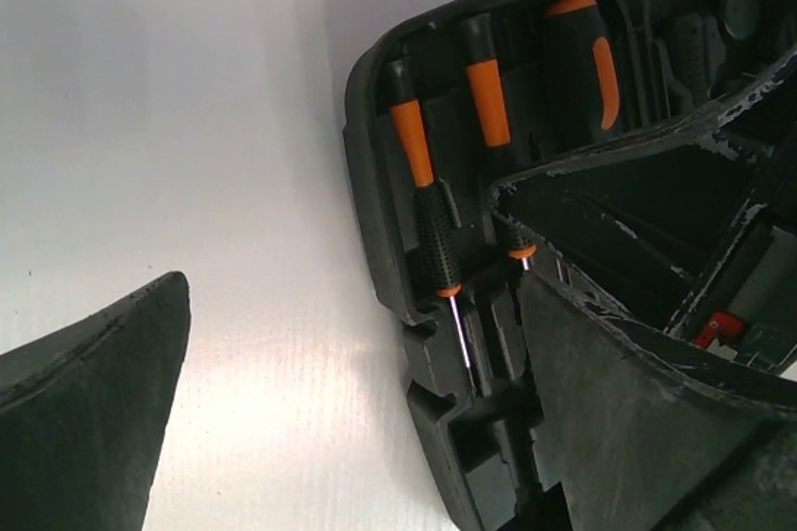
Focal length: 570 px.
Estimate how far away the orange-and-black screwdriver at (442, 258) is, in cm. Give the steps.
Physical size ≈ 13.3 cm
Endpoints: (396, 60), (471, 383)
Size in the image = √((471 - 396)² + (383 - 60)²) = 332 px
Depth = focal length × physical size / size in the image = 570 × 13.3 / 332 = 22.8 cm
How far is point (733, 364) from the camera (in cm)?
8.7
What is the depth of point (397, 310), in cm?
21.8
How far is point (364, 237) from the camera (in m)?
0.223
